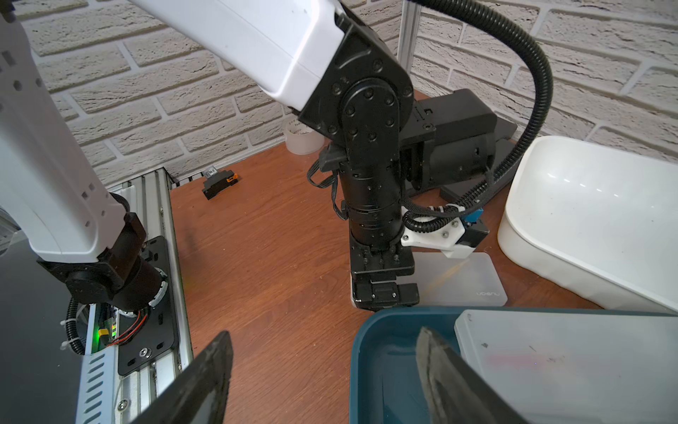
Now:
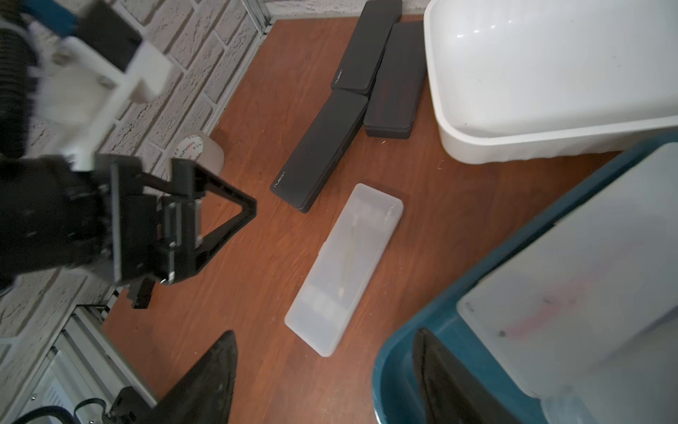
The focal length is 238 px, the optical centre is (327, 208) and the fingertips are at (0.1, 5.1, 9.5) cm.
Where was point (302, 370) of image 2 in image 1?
[295, 314]
